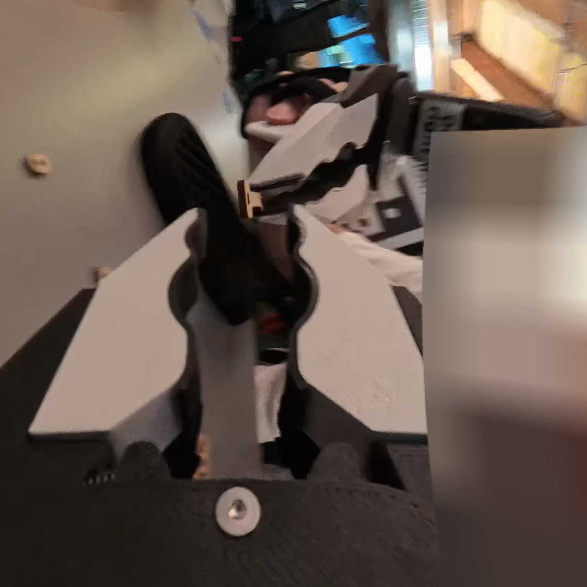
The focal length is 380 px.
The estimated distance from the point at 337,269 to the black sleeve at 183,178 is 0.198 meters.
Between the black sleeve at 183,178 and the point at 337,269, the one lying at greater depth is the black sleeve at 183,178.
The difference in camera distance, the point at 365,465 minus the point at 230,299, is -0.238 meters.
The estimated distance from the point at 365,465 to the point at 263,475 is 0.277 meters.
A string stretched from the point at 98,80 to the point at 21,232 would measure 0.136 meters.
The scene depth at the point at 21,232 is 0.137 meters.
